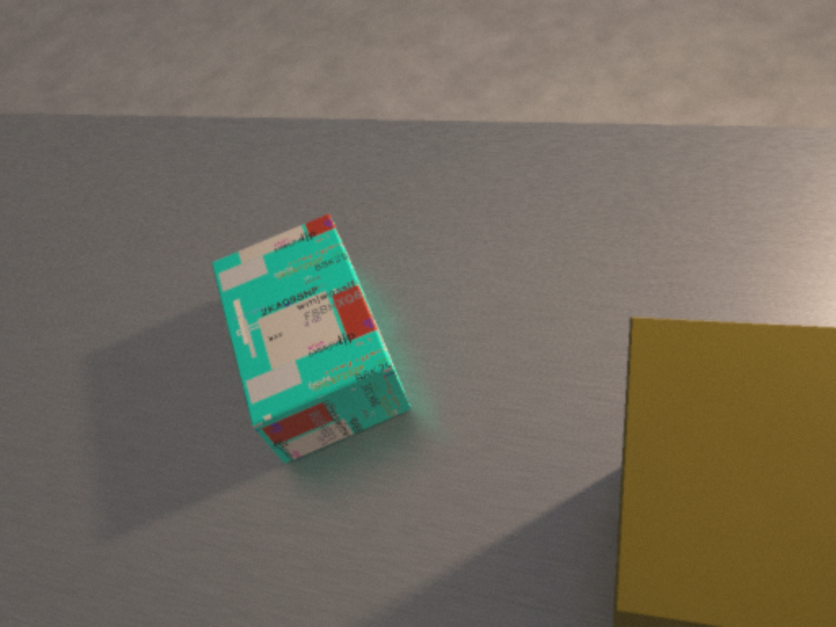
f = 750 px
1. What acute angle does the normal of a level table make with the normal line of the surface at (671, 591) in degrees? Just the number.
0
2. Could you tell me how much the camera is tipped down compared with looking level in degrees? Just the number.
53
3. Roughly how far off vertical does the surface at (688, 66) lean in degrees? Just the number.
90
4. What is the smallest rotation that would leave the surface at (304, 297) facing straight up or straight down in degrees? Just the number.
0
